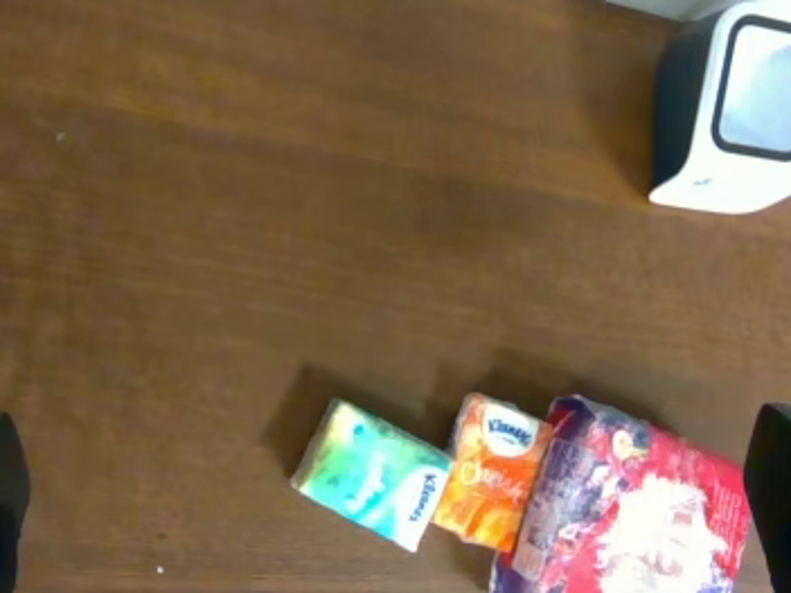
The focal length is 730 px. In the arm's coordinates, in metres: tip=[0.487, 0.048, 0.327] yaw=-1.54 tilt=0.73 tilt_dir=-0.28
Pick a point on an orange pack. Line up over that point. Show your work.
Orange pack: at (503, 438)
Where the gripper would land: (229, 382)
Gap right in the image ≈ 0.156 m
Gap up in the image ≈ -0.031 m
Image right, in the arm's axes = (cos(yaw), sin(yaw)) = (cos(-1.54), sin(-1.54)) = (0.031, -1.000)
Image up, in the arm's axes = (-sin(yaw), cos(yaw)) = (1.000, 0.031)
Move = gap right × image right + gap up × image up = 0.156 × (0.031, -1.000) + (-0.031) × (1.000, 0.031) = (-0.026, -0.157) m
Target = tip + move = (0.487, 0.048) + (-0.026, -0.157) = (0.461, -0.109) m
Distance to move = √((-0.026)² + (-0.157)²) = 0.159 m
Lined up before the move (within 0.02 m)? 0.159 ≥ 0.02, so no
